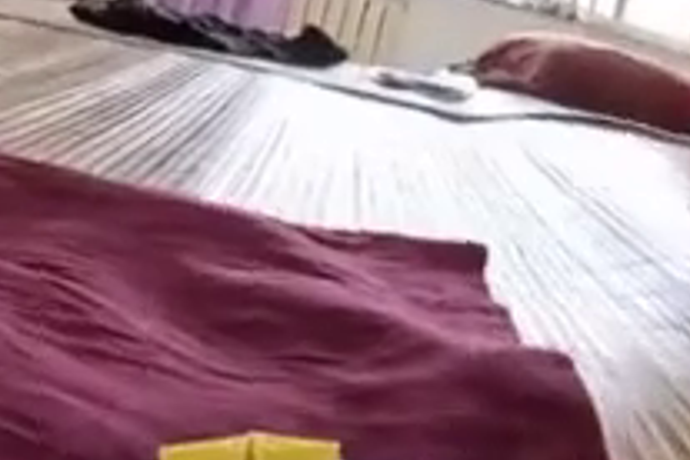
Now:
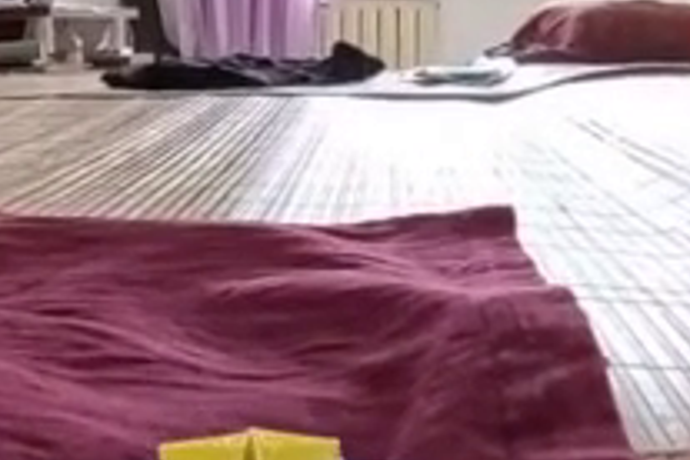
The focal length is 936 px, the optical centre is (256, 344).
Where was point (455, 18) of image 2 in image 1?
[421, 23]
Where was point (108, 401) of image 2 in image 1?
[95, 380]
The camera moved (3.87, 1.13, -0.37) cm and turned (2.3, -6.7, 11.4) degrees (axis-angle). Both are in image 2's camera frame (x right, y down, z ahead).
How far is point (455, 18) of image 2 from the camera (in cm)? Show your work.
Same point in image 1: (421, 23)
Lens distortion: too large to triangulate
Depth ≈ 512.8 cm
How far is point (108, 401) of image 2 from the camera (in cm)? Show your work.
Same point in image 1: (95, 380)
Lens distortion: small
With the camera's turn undone = (95, 380) rotated by (-2.3, 6.7, -11.4) degrees = (219, 437)
Shift in x = 219 − 108 = 111 px
Pixels from centre = 219 − 256 = -37 px
Depth = (focal length × move right − pixels from centre × move ahead) ÷ shift = (936 × 3.87 − (-37) × (-0.37)) ÷ 111 = (3622.32 − 13.69) ÷ 111 = 3608.63 ÷ 111 = 32.5 cm
